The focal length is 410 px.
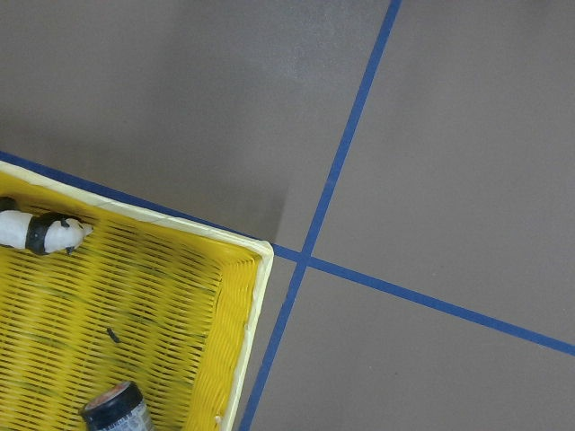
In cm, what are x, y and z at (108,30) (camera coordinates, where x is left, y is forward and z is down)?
(16.5, 38.1, -16.9)

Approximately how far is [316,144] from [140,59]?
0.596ft

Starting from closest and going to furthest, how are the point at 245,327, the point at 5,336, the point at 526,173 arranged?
1. the point at 245,327
2. the point at 5,336
3. the point at 526,173

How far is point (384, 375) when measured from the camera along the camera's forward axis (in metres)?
0.412

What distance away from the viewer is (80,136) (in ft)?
1.250

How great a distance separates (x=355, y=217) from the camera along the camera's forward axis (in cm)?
40.6

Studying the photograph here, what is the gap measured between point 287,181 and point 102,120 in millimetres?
180

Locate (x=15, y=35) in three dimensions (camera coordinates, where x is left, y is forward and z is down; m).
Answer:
(0.247, 0.374, -0.162)

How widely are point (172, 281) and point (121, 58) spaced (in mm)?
211

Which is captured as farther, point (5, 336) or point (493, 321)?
point (493, 321)

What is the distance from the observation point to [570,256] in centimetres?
42.6

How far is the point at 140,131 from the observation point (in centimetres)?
38.6

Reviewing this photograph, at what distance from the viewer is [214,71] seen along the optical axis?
0.390 m

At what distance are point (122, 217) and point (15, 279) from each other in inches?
5.15

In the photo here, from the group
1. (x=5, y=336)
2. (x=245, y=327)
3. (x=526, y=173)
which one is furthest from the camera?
(x=526, y=173)

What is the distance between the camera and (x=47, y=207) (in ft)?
1.218

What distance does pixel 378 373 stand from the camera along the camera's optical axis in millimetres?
412

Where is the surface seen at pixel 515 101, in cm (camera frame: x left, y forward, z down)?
(-22.9, 41.6, -11.4)

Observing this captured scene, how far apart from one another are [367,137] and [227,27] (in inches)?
6.66

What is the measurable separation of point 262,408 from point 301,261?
14.7 centimetres

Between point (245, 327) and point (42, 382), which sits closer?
point (245, 327)

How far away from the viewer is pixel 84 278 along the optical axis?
376mm

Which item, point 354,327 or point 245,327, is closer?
point 245,327
